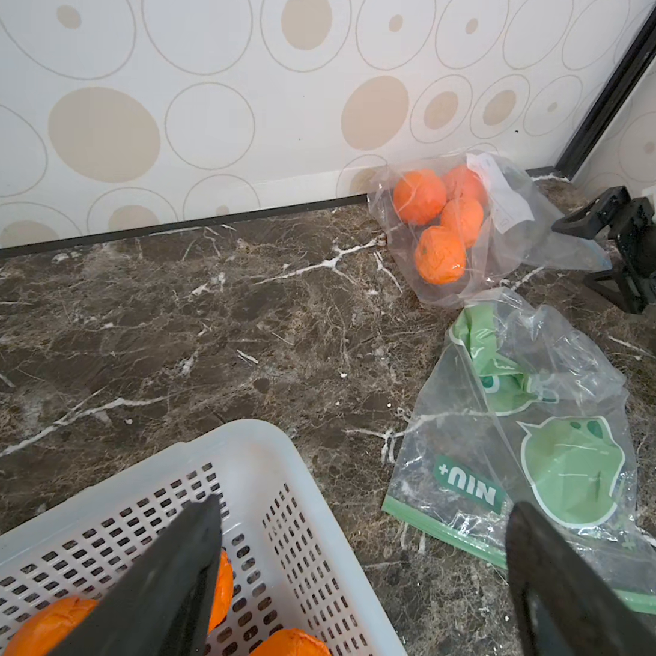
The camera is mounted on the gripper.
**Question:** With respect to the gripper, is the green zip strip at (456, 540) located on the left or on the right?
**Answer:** Right

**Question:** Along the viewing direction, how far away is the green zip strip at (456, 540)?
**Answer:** 362 millimeters

